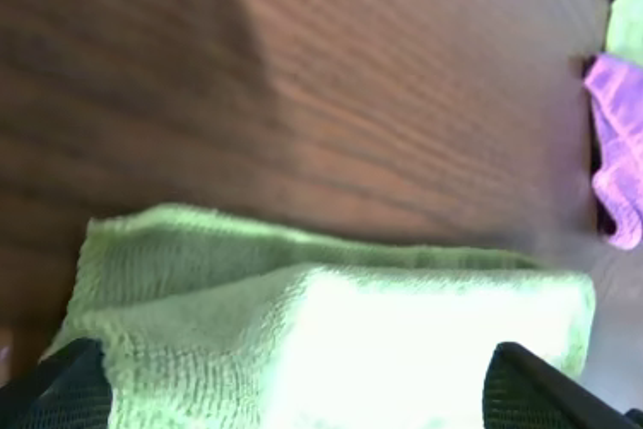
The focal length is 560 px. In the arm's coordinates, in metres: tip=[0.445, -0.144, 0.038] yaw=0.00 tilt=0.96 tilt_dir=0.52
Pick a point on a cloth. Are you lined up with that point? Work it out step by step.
Cloth: at (322, 351)
Where the gripper would land if it went straight down: (175, 331)
Offset right in the image ≈ 0.050 m
Offset up in the image ≈ -0.017 m
Image right, in the arm's axes = (cos(yaw), sin(yaw)) = (cos(0.00), sin(0.00)) = (1.000, 0.000)
Image up, in the arm's axes = (-sin(yaw), cos(yaw)) = (0.000, 1.000)
Move = offset right × image right + offset up × image up = 0.050 × (1.000, 0.000) + (-0.017) × (0.000, 1.000) = (0.050, -0.017) m
Target = tip + move = (0.445, -0.144) + (0.050, -0.017) = (0.495, -0.161) m
Length of the move = √(0.050² + (-0.017)²) = 0.053 m
Lined up (within 0.02 m)? 0.053 ≥ 0.02, so no
